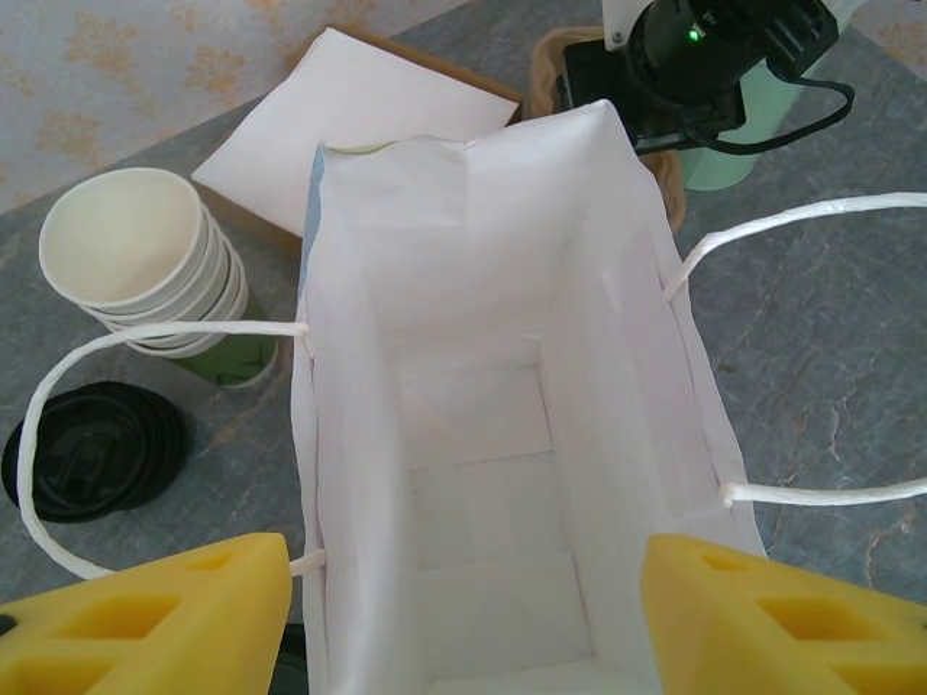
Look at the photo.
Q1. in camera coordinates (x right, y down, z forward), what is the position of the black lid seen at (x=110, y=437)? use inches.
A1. (-9.4, 2.4, 15.3)

